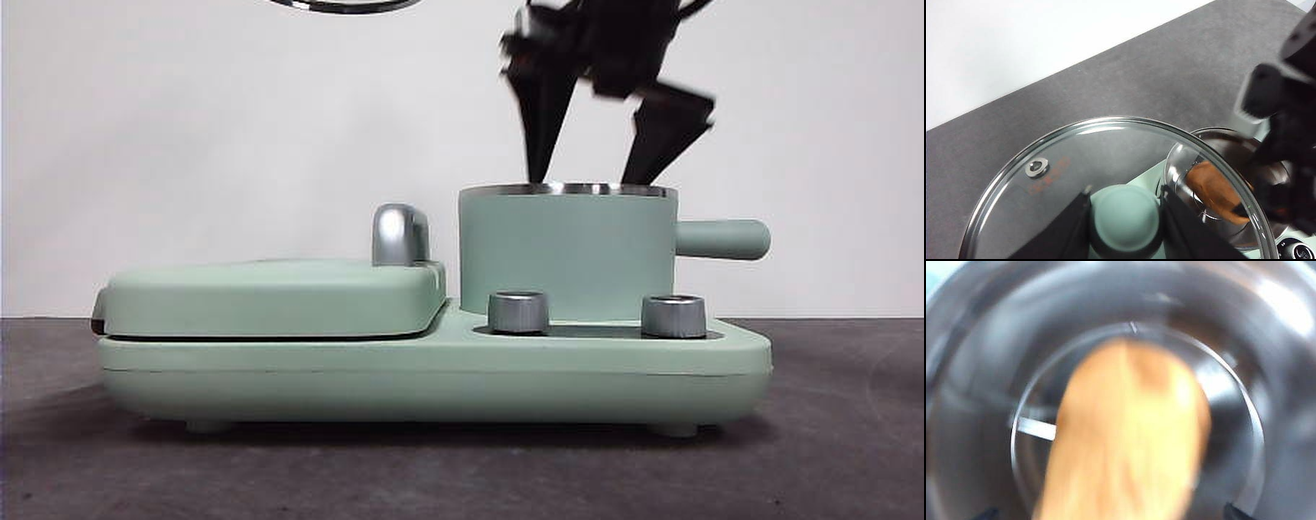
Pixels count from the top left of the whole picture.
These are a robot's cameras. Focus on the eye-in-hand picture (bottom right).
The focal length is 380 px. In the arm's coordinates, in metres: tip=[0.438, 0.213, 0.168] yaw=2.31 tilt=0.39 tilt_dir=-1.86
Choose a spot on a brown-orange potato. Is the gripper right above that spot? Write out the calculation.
Brown-orange potato: pixel (1118, 471)
Going straight down, the gripper lands at: (1117, 516)
Offset right in the image: about 0.000 m
Offset up in the image: about 0.015 m
Image right, in the arm's axes = (cos(yaw), sin(yaw)) = (cos(2.31), sin(2.31)) = (-0.674, 0.739)
Image up, in the arm's axes = (-sin(yaw), cos(yaw)) = (-0.739, -0.674)
Move = offset right * image right + offset up * image up = 0.000 * (-0.674, 0.739) + 0.015 * (-0.739, -0.674) = (-0.011, -0.010) m
Goal = tip + move = (0.438, 0.213) + (-0.011, -0.010) = (0.427, 0.203) m
Length of the move = sqrt((-0.011)^2 + (-0.010)^2) = 0.015 m
Lined up (within 0.02 m)? 0.015 < 0.02, so yes
